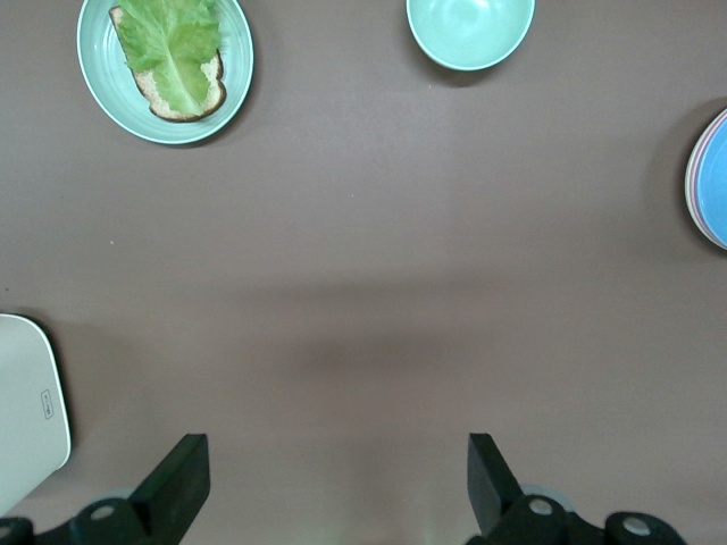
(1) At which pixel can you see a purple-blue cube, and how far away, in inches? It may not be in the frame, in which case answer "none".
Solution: none
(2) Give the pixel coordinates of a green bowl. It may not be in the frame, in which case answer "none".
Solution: x=471, y=28
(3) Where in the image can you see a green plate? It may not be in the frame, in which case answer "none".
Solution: x=100, y=76
